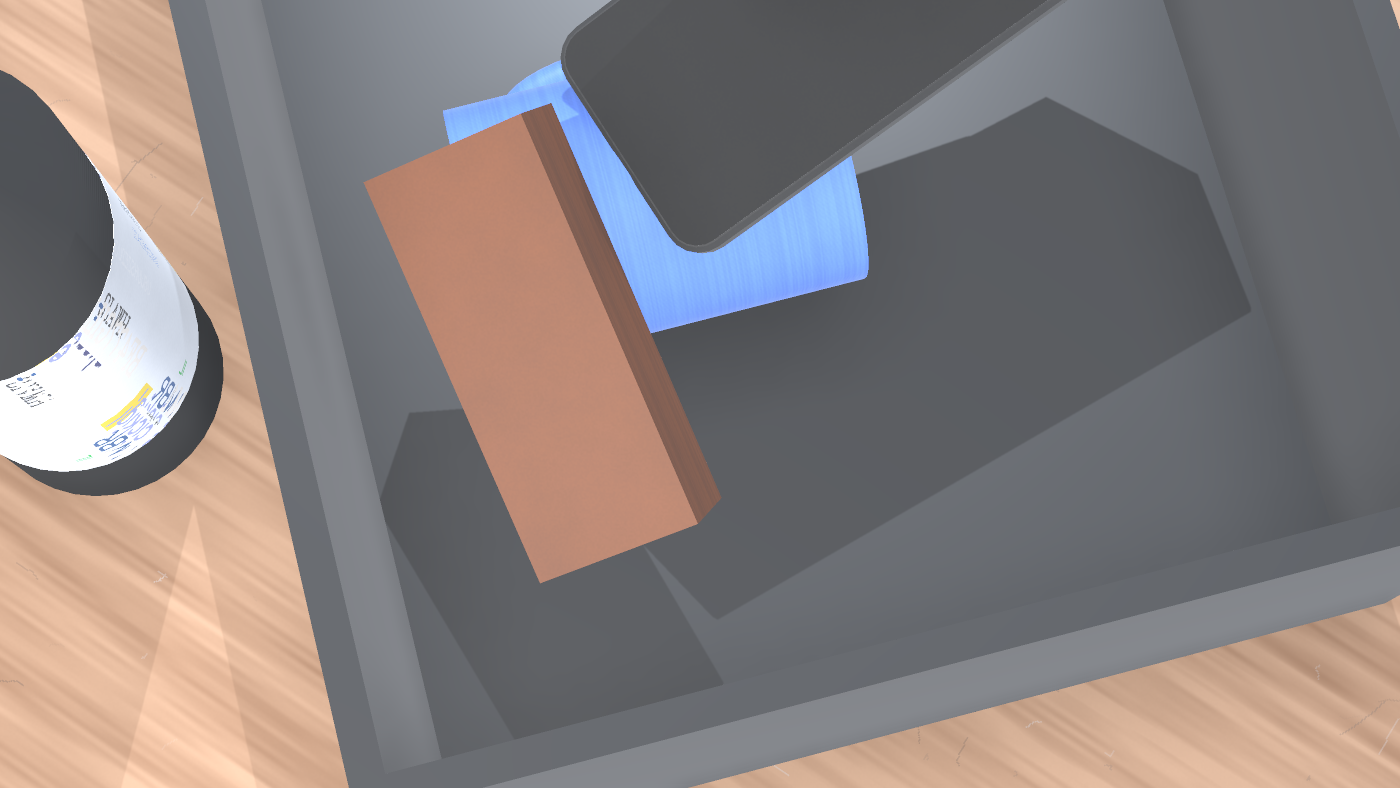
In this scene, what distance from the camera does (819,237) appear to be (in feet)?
2.431

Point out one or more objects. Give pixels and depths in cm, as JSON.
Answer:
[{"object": "block", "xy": [545, 343], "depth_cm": 69.7}]

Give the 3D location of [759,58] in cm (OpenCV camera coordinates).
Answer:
(1.7, -9.3, 71.6)

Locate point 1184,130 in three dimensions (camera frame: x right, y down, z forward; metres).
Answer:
(0.155, -0.084, 0.819)

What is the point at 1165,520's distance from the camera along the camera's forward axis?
79.1 centimetres

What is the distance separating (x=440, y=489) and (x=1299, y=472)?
10.46 inches

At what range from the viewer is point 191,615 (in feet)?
2.592

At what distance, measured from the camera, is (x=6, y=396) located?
667mm

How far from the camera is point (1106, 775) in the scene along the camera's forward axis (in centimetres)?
77.7

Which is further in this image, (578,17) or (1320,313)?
(578,17)

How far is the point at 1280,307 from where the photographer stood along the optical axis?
2.579 feet

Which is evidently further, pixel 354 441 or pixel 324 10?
pixel 324 10

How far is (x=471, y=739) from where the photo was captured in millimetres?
778

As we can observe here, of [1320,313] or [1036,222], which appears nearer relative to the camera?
[1320,313]

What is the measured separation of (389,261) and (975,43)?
0.701 ft

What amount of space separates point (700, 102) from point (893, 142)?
0.116 meters

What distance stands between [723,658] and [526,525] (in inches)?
4.01

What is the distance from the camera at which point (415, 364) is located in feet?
2.638
